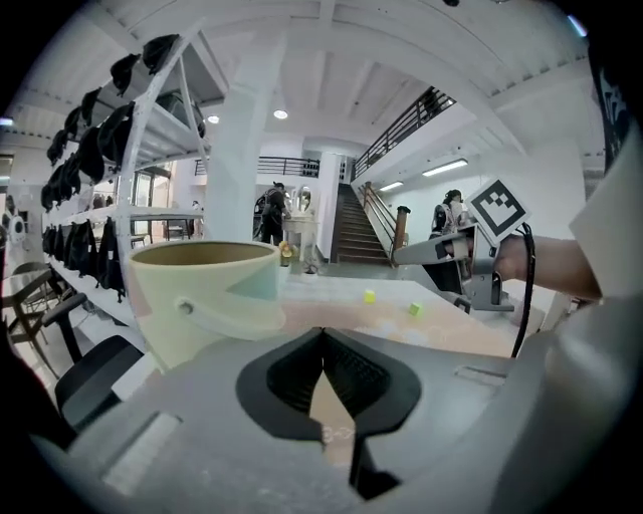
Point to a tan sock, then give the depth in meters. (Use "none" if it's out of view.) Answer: none
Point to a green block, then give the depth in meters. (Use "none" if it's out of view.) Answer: x=413, y=309, 0.384 m
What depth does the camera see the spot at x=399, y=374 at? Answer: approx. 0.050 m
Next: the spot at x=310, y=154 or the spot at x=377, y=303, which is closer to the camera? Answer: the spot at x=377, y=303
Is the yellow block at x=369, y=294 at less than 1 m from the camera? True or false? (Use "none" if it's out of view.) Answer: true
